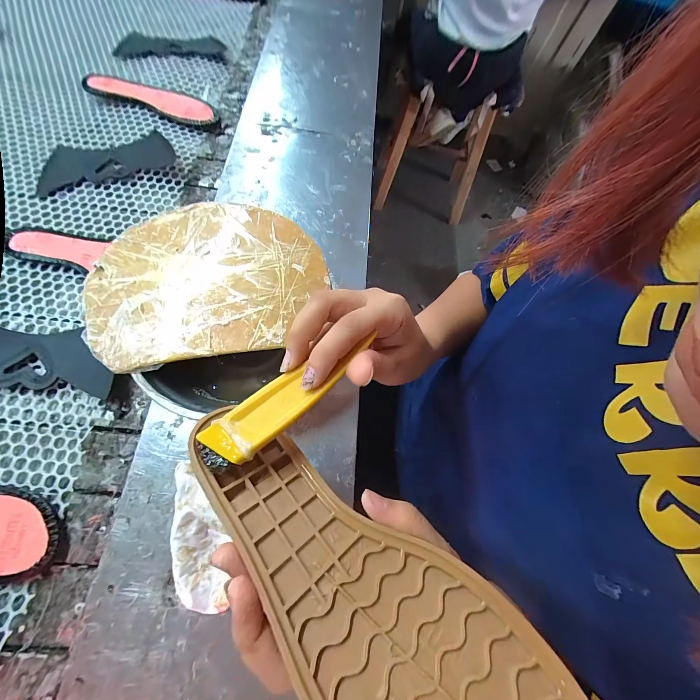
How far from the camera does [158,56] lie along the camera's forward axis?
1.857 feet

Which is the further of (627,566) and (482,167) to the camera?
(482,167)

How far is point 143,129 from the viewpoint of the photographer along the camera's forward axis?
50.1 cm

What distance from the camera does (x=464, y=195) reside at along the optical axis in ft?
5.182

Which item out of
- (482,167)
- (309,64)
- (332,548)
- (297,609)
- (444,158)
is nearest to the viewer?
(297,609)

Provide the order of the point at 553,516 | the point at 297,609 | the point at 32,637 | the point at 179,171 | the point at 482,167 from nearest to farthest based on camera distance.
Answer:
the point at 297,609
the point at 553,516
the point at 32,637
the point at 179,171
the point at 482,167

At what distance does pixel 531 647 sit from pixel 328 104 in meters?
0.732

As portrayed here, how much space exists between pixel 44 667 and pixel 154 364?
286 mm

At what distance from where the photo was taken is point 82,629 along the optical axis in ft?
0.852

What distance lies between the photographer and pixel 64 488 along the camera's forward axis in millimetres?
317

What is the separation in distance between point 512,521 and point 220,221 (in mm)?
413

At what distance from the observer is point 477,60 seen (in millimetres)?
1038

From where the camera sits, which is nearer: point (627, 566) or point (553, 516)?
point (627, 566)

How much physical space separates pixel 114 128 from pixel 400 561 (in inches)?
28.32

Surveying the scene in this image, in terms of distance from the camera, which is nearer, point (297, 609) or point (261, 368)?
point (297, 609)

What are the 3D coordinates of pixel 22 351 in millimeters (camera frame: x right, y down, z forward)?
(-392, 2, 358)

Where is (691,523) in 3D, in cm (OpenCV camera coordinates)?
(17.0, 8.7, 14.9)

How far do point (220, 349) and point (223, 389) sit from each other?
0.226 ft

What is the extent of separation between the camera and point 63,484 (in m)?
0.319

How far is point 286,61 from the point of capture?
1.890 feet

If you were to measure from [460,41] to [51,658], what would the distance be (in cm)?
149.7

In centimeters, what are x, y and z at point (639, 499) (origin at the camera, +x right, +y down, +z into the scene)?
(16.1, 8.3, 16.6)

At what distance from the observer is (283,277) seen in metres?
0.330
